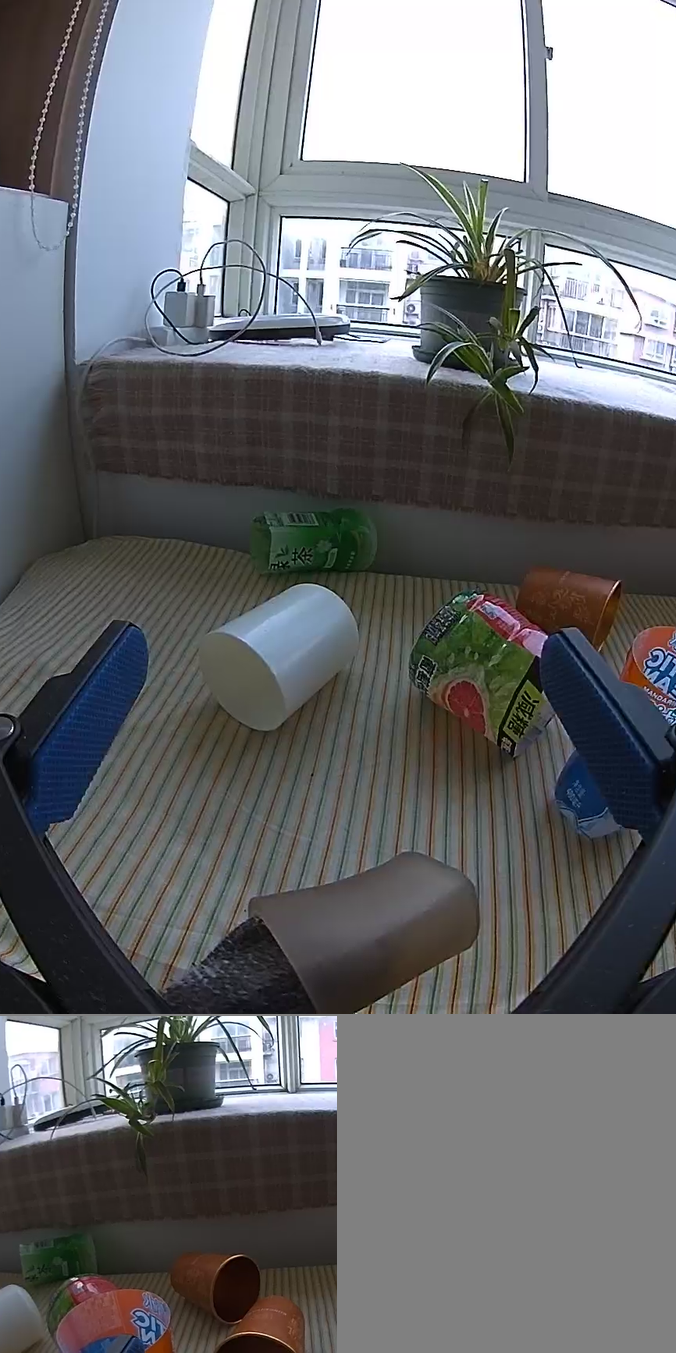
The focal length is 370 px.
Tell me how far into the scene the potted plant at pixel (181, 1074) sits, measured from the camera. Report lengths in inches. Close to 22.9 in.
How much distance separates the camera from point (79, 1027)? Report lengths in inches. Roughly 46.2 in.
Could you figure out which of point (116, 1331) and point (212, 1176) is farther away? I'd go with point (212, 1176).
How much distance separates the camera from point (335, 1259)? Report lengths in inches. Close to 17.9 in.
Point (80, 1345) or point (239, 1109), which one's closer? Point (80, 1345) is nearer.
